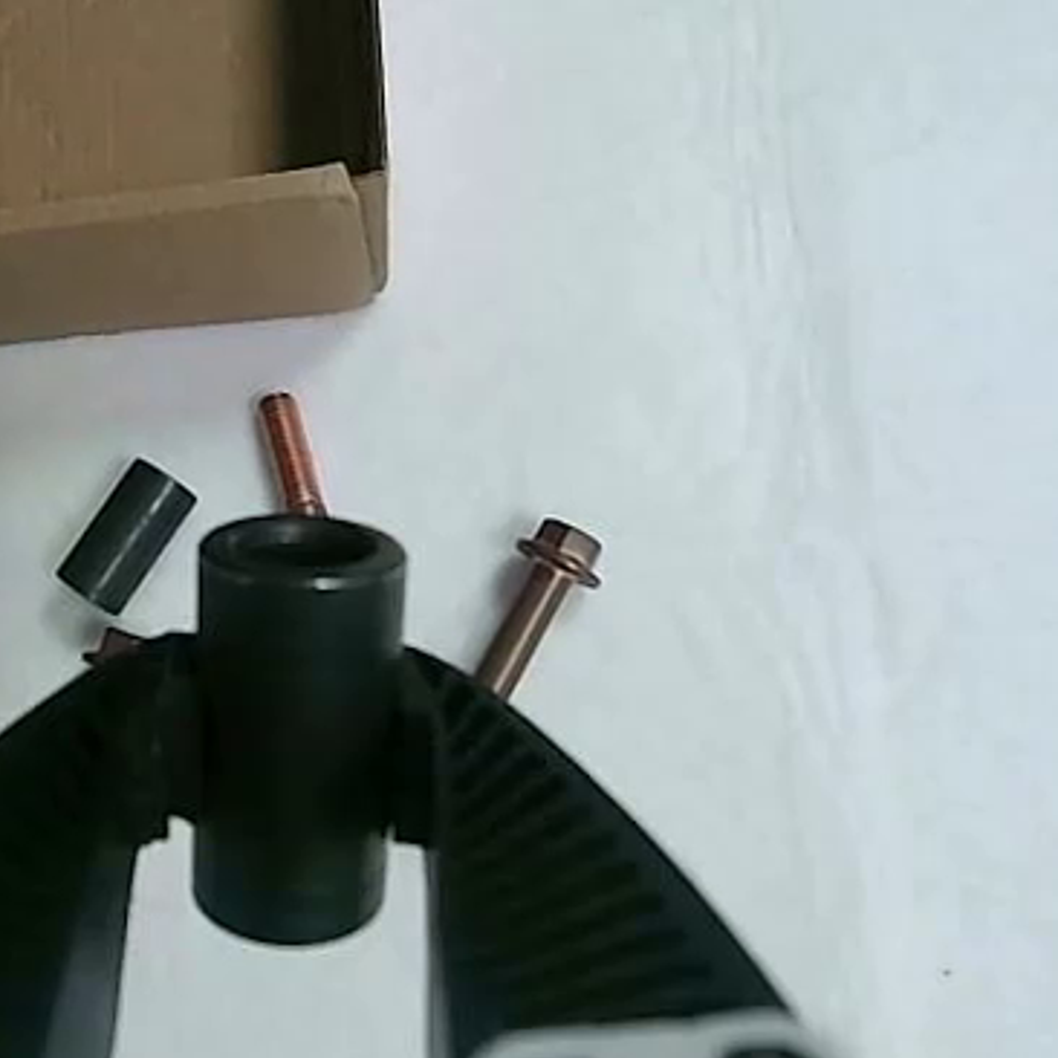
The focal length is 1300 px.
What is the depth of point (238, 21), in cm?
33.2
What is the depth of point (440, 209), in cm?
31.7
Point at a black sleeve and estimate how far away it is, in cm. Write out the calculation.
Pixel: (299, 643)
Opposite edges: (291, 944), (302, 516)
Apparent size = √((302 - 291)² + (944 - 516)²) = 428 px
Real size ≈ 4.4 cm
Distance = focal length · real size / apparent size = 1300 · 4.4 / 428 = 13.4 cm
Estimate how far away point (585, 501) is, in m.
0.30
